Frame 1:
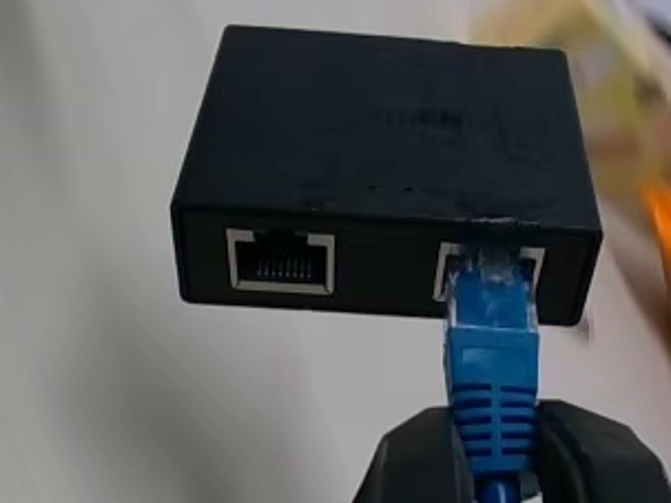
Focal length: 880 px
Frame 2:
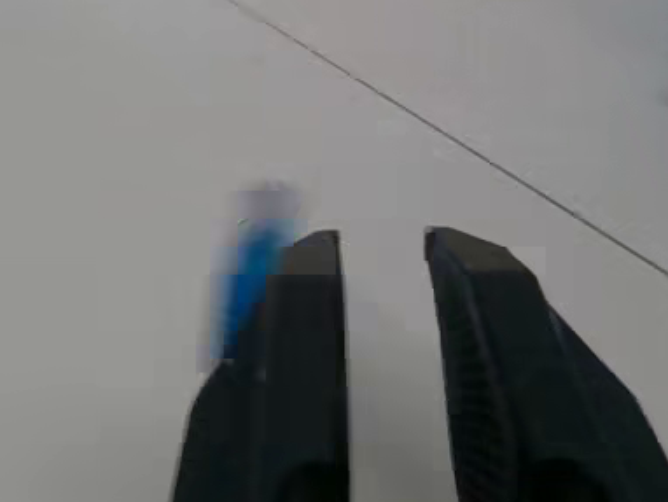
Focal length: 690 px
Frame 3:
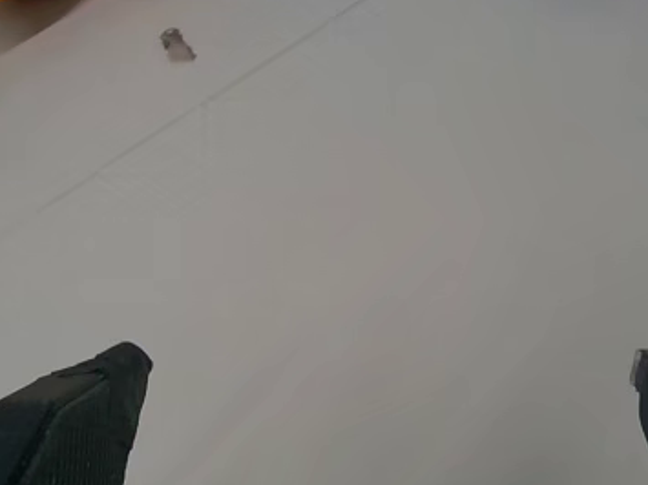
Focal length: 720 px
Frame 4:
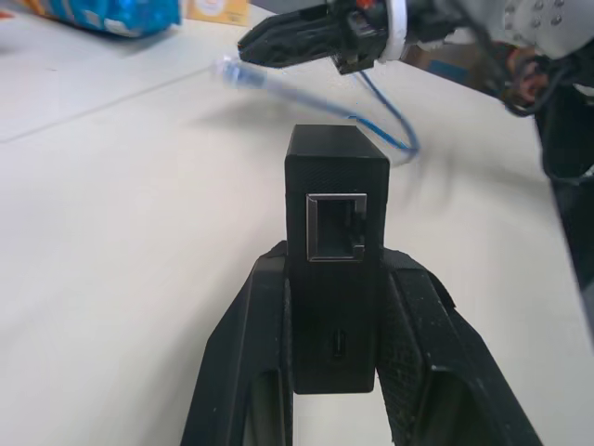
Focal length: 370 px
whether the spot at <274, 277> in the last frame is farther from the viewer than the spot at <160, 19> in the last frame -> no
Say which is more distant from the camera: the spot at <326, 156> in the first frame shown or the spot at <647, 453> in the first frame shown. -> spot at <326, 156> in the first frame shown
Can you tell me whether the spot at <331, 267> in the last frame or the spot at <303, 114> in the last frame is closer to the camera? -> spot at <331, 267> in the last frame
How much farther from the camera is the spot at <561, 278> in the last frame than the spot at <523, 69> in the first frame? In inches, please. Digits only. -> 5.3
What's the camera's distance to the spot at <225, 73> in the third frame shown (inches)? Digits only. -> 13.1
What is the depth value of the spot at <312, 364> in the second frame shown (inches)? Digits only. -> 2.7
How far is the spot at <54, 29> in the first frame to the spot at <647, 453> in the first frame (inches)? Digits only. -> 7.9
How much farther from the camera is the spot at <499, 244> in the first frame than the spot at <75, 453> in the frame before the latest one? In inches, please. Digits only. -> 1.4
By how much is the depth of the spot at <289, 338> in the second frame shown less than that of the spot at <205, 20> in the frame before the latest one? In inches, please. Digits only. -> 11.8
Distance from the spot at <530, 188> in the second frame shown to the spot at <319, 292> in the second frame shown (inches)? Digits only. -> 5.8
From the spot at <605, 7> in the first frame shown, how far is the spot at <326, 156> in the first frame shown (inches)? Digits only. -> 11.5
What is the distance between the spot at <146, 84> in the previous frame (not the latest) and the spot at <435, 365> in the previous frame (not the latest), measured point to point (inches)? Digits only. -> 8.0
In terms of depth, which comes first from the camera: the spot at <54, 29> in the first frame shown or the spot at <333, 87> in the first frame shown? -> spot at <333, 87> in the first frame shown
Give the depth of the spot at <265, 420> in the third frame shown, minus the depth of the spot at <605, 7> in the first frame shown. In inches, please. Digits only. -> -6.8
